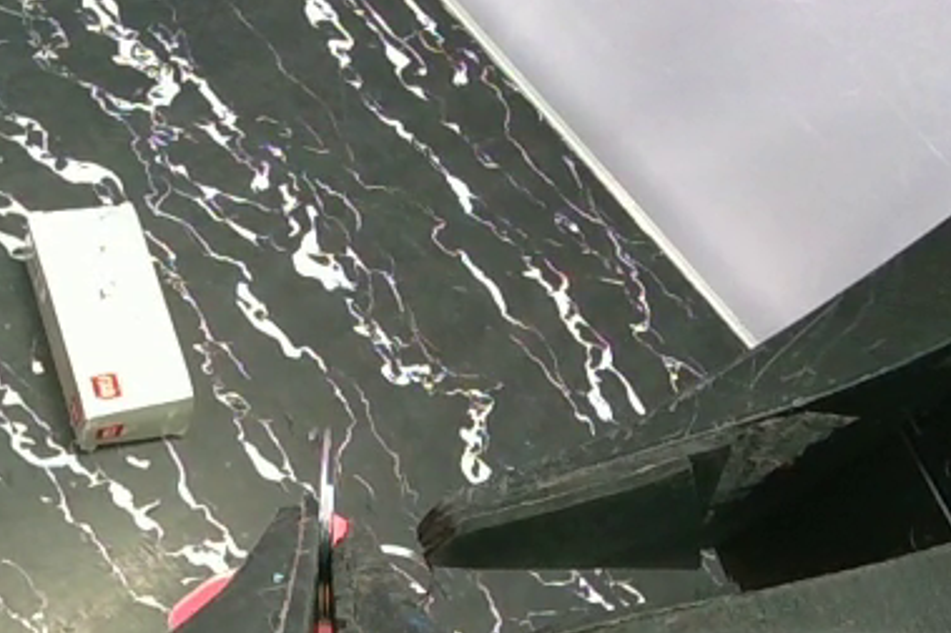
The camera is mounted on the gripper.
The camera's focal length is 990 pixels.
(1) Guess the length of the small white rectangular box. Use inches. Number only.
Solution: 4.6
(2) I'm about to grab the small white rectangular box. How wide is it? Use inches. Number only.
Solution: 2.3
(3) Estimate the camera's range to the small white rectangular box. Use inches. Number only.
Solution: 18.4
